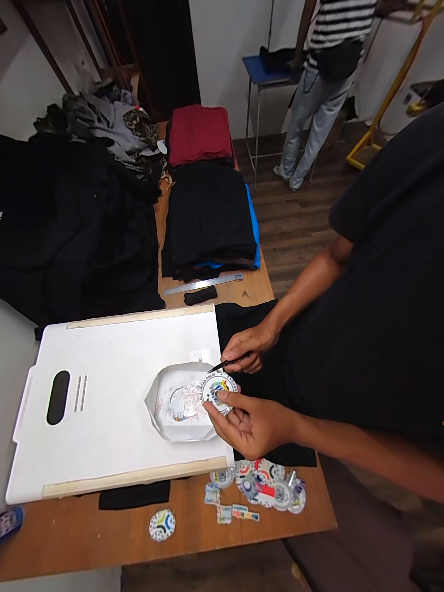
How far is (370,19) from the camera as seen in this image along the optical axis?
4.055 feet

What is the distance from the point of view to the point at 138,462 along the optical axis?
0.444m

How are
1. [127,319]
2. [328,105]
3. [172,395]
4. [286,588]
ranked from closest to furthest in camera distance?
[172,395] → [127,319] → [286,588] → [328,105]

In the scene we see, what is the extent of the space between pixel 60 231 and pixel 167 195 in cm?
62.8

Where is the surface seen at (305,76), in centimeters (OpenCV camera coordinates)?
(60.4, -158.9, 142.6)

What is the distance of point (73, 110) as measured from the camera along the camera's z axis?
0.882 m

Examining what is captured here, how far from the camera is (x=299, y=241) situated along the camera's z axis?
72.05 inches

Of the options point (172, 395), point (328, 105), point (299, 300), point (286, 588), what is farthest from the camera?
point (328, 105)

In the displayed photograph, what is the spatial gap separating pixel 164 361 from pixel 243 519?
468 mm

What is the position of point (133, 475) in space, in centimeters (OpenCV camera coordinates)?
(-19.6, 39.9, 43.8)

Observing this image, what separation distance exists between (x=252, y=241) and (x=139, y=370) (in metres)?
0.597

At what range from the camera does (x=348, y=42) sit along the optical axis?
4.110 feet

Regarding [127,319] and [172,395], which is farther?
[127,319]

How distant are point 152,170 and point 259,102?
1.727 m

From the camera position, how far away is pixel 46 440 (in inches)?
18.30

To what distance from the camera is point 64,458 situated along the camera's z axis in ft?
1.475

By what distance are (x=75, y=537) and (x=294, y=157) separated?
2.742 m

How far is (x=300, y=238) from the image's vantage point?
183.9cm

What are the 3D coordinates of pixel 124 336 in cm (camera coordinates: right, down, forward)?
(-27.5, 11.5, 55.4)

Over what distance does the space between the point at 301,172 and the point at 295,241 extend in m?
0.738

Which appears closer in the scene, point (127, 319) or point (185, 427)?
point (185, 427)

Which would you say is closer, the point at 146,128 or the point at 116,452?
the point at 116,452

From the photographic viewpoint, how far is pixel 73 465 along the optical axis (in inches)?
17.51
